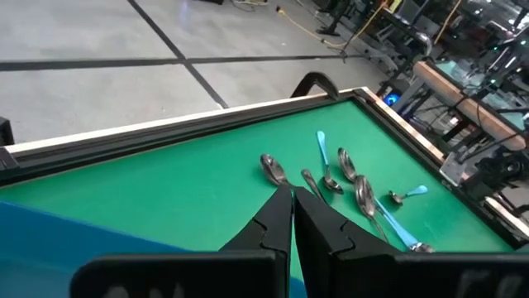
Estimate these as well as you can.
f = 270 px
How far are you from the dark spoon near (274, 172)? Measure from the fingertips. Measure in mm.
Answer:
About 267 millimetres.
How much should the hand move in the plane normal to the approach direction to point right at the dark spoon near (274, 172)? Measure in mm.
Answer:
1 millimetre to the left and 101 millimetres down.
